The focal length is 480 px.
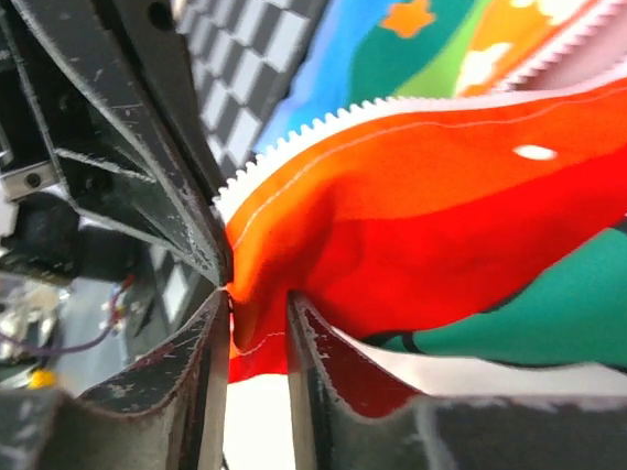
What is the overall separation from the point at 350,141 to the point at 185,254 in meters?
0.059

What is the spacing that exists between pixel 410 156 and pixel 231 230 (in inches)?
1.97

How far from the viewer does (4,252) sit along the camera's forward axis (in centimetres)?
42.4

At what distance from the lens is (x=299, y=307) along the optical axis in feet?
0.406

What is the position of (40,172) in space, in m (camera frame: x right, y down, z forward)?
(-0.100, -0.023, 0.165)

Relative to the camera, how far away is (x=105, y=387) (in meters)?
0.074

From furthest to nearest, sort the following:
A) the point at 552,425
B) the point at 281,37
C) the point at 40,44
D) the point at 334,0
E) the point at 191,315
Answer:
the point at 281,37 → the point at 334,0 → the point at 40,44 → the point at 191,315 → the point at 552,425

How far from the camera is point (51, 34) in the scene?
0.122 m

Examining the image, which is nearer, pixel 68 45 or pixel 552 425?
pixel 552 425

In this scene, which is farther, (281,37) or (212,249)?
(281,37)

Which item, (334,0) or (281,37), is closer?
(334,0)

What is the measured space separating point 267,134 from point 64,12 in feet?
0.611

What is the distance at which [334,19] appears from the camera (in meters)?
0.259

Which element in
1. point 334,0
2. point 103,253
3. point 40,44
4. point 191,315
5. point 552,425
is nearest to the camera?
point 552,425

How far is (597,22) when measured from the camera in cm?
13.7

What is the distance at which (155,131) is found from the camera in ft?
0.420

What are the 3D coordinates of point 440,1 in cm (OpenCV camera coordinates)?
(5.4, -10.0, 20.8)

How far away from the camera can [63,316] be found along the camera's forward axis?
837mm

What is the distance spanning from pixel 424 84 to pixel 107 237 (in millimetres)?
417

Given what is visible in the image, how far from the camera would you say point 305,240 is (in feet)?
0.405

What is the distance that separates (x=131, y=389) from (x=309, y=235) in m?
0.062

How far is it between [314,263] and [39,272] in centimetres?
42.6

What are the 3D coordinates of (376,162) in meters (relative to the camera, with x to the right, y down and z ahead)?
(0.015, -0.018, 0.121)
